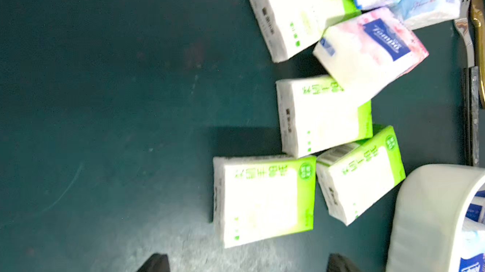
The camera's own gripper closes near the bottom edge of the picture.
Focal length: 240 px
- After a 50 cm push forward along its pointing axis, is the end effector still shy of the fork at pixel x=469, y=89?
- Nope
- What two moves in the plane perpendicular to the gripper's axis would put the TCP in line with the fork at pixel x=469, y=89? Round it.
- Right: 24 cm, then up: 1 cm
